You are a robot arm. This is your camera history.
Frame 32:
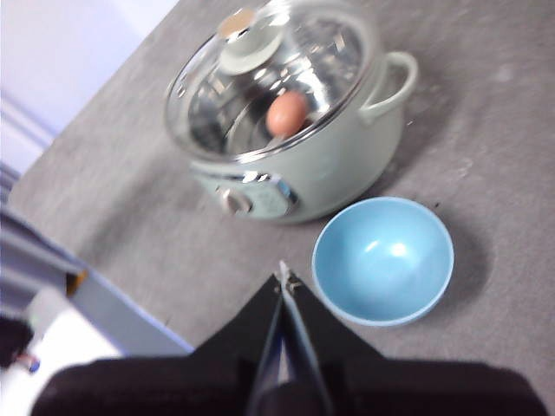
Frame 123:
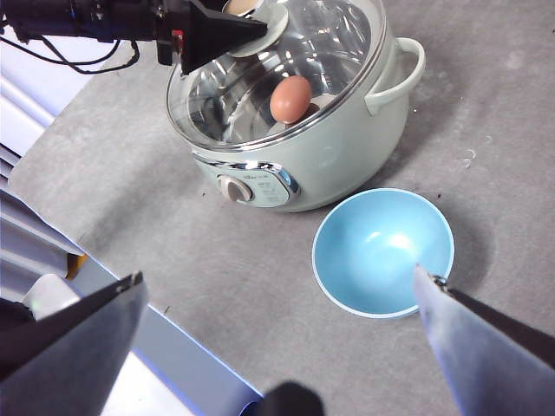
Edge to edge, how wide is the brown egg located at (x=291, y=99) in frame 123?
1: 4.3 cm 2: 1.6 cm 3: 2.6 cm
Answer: 1
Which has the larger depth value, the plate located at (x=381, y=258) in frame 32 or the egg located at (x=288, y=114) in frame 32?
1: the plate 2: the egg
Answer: 2
